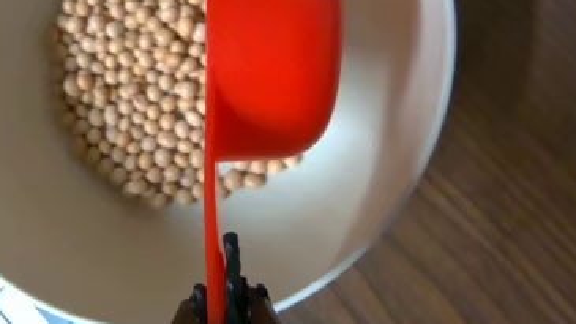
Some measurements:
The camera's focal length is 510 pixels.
Can you tell if the point at x=191, y=207 is closer to the camera than the point at x=412, y=62? Answer: no
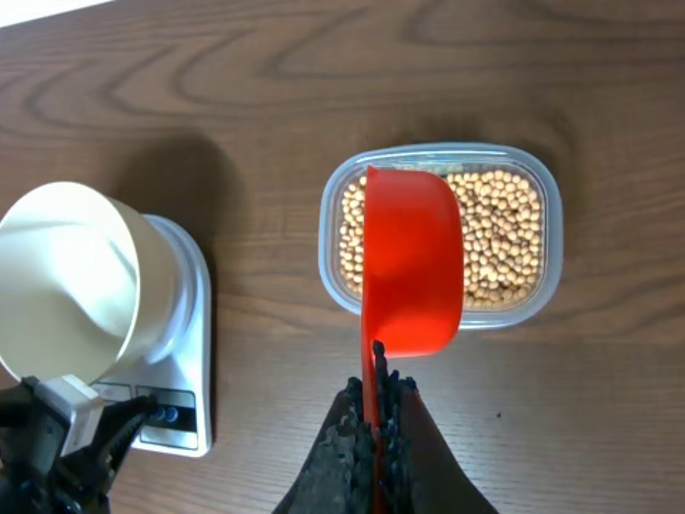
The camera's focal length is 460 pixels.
Can you tell if the point at x=524, y=233 is closer to the camera than the point at x=161, y=229? Answer: yes
